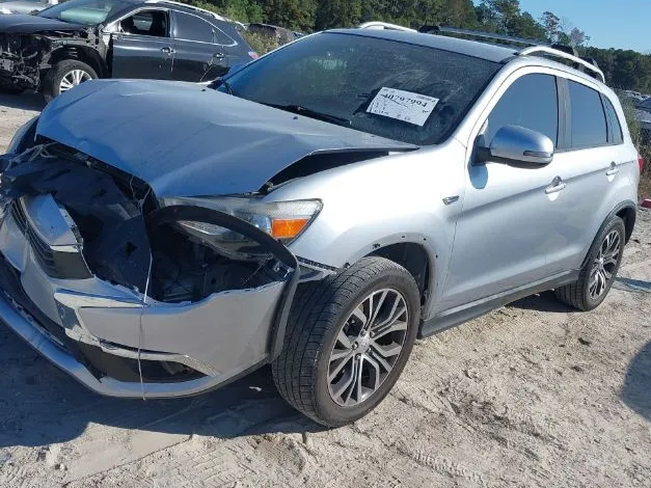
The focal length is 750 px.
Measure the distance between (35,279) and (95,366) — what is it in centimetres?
45

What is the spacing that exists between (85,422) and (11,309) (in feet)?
2.01

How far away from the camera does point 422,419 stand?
3.77 m

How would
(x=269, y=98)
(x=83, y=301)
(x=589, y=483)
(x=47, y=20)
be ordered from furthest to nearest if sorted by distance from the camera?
(x=47, y=20) > (x=269, y=98) > (x=589, y=483) > (x=83, y=301)

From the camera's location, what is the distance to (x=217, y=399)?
11.9ft

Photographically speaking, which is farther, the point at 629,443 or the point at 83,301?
the point at 629,443

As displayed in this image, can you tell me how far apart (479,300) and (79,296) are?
7.41 feet

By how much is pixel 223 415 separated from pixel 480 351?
187 cm

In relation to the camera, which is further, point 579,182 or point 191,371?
point 579,182

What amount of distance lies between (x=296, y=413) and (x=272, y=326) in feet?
2.45

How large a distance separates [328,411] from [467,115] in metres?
1.73

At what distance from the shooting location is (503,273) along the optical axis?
14.2ft

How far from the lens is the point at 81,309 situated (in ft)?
9.60

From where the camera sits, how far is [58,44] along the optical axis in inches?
379

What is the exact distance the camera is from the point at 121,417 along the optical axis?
339 centimetres

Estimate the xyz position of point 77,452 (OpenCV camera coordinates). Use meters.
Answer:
(-1.03, 0.86, 3.12)

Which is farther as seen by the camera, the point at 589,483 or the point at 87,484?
the point at 589,483

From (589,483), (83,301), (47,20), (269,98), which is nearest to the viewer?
(83,301)

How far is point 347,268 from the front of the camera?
3230mm

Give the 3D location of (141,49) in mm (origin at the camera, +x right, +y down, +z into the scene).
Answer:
(-2564, -2717, 10351)

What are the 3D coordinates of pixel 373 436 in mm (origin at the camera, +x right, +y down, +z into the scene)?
(227, 912, 3561)

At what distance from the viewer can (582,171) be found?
491 centimetres

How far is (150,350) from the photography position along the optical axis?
2.95 m
